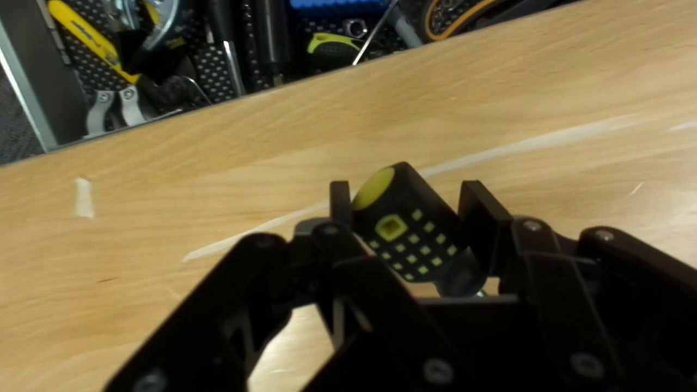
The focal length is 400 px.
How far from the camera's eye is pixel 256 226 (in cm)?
20.8

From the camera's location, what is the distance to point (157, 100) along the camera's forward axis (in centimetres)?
30.5

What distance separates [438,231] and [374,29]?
16.6 centimetres

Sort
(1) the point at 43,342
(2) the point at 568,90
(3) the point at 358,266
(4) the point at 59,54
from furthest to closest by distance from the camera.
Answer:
(4) the point at 59,54, (1) the point at 43,342, (2) the point at 568,90, (3) the point at 358,266

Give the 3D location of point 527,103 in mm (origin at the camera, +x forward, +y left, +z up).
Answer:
(180, -79, 40)

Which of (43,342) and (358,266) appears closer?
(358,266)

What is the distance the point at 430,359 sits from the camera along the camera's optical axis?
2.82 inches

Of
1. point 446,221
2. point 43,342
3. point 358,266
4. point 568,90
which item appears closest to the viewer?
point 358,266

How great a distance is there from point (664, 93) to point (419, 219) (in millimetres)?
125

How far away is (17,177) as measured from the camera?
8.25 inches

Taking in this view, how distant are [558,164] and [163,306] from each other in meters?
0.22

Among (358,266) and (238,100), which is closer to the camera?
(358,266)

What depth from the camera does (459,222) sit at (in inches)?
6.38

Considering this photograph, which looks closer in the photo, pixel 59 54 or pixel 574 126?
pixel 574 126

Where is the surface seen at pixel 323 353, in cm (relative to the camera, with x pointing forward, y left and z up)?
(22.9, 1.6, -9.3)

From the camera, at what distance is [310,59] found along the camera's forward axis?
0.906 ft

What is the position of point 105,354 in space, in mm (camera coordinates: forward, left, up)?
(241, 149, -99)

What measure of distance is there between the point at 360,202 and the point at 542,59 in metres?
0.10

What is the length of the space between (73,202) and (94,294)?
0.06m

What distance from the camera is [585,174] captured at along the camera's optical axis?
18.8 cm

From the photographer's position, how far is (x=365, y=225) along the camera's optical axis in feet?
0.52

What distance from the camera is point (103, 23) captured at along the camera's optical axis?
0.984 feet

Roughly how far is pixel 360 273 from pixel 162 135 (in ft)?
0.48
